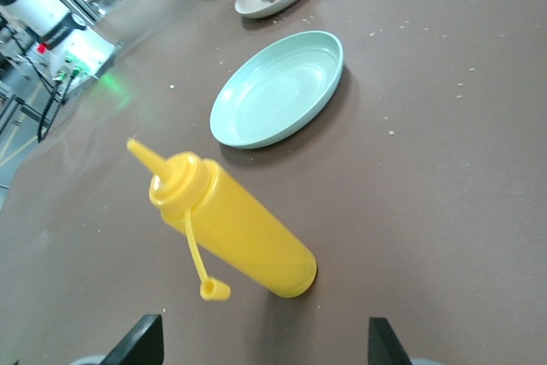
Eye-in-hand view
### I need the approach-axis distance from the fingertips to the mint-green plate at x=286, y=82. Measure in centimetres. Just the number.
33.7

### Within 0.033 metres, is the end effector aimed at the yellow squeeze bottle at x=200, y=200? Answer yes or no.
no

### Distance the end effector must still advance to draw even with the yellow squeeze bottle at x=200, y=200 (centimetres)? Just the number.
4.6

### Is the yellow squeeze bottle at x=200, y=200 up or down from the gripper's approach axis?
up

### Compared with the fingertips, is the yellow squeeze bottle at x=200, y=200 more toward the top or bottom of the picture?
top

